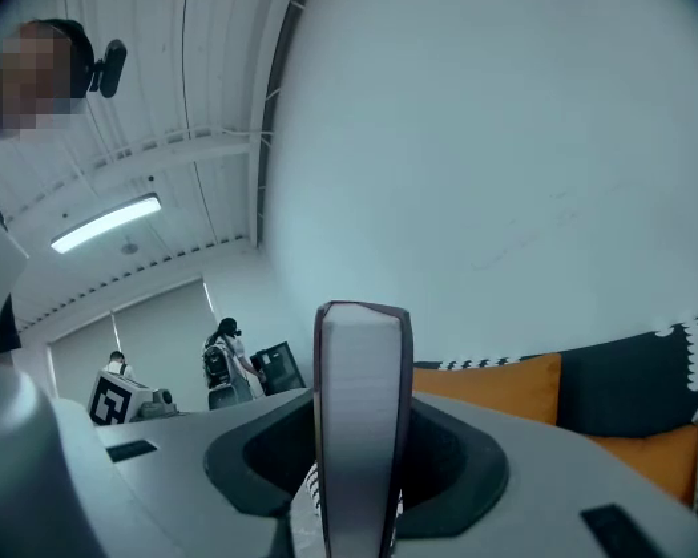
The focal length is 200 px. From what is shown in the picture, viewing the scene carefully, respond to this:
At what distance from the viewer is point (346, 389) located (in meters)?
0.07

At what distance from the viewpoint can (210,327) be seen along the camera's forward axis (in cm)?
259.0

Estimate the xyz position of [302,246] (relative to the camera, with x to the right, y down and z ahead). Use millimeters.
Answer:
(-373, -263, 1588)

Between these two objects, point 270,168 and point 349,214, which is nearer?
point 349,214

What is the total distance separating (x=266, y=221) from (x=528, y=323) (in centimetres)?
266.6

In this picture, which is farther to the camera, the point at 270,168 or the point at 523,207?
the point at 270,168

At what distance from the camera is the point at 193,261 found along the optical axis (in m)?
2.63

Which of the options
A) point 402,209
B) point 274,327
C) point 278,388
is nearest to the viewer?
point 402,209

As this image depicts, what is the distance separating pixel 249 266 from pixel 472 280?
3040 millimetres

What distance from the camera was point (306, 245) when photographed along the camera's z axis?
1.51 m

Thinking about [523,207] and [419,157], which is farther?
[419,157]

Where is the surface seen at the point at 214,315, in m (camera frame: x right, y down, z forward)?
(-1.908, 0.498, 2.536)

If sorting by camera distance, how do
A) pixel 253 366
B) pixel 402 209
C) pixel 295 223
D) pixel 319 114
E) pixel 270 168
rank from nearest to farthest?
1. pixel 402 209
2. pixel 319 114
3. pixel 295 223
4. pixel 270 168
5. pixel 253 366

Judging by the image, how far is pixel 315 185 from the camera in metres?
1.13

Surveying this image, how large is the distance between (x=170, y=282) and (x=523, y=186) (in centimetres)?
366.2

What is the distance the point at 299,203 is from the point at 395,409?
4.956ft

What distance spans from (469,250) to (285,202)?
1.56 meters

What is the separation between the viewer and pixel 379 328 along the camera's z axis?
0.08 m

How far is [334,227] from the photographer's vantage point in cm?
109.3

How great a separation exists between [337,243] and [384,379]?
107.9 cm

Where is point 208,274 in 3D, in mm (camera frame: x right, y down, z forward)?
(-2105, -90, 2677)

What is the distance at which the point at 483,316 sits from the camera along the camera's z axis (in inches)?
20.51

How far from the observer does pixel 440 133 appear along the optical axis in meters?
0.47
